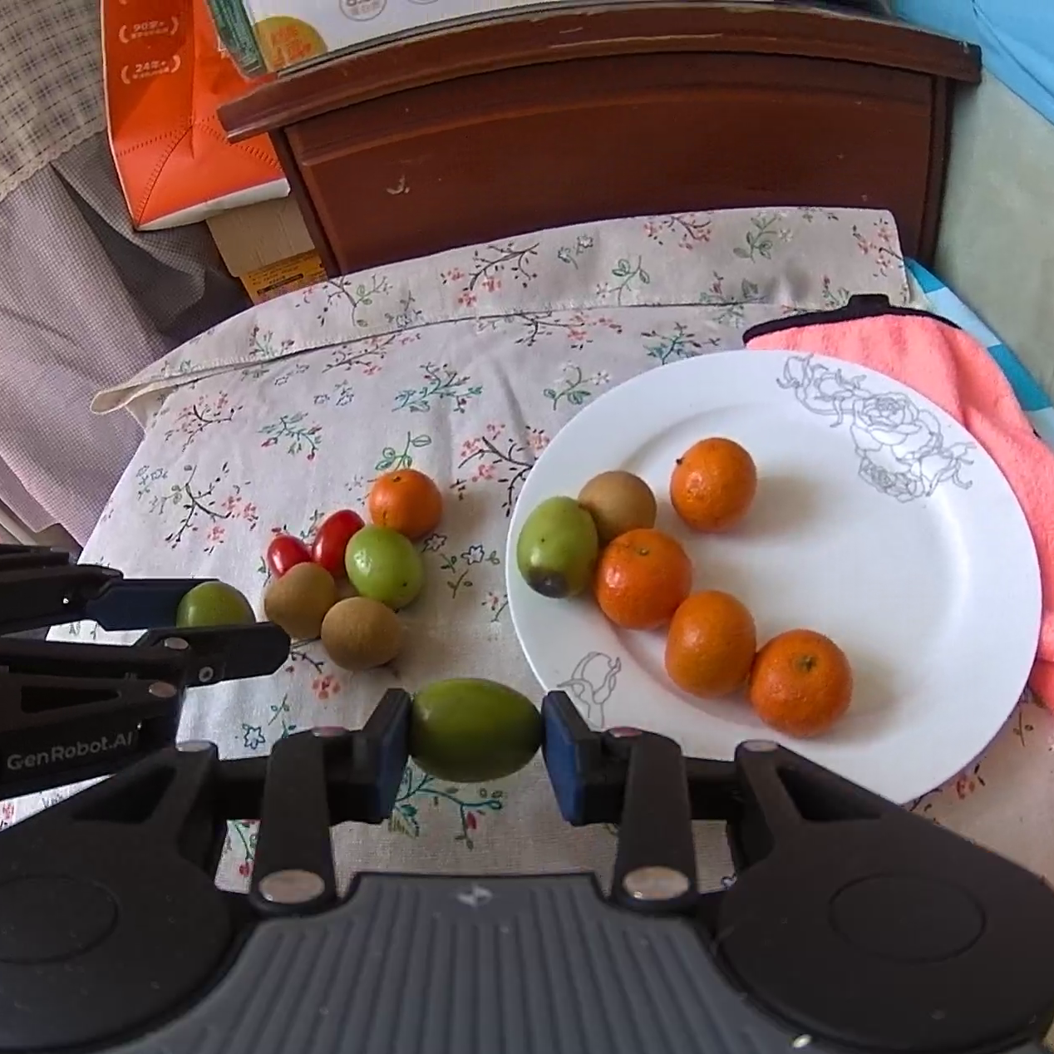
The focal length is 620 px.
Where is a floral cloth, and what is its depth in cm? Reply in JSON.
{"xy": [450, 366], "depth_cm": 33.5}
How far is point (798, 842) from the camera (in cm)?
5.9
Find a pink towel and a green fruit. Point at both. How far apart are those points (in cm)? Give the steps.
Pink towel: at (922, 354), depth ≈ 22.0 cm
Green fruit: at (474, 729), depth ≈ 13.1 cm
Gap in the image plane ≈ 24.7 cm
Depth gap = 22.0 − 13.1 = 8.9 cm
Straight-line distance = √(gap in the image plane² + depth gap²) = √(24.7² + 8.9²) = 26.3 cm
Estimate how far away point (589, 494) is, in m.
0.22
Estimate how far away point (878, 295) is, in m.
0.27
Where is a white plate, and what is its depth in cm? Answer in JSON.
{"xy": [885, 534], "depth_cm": 19.4}
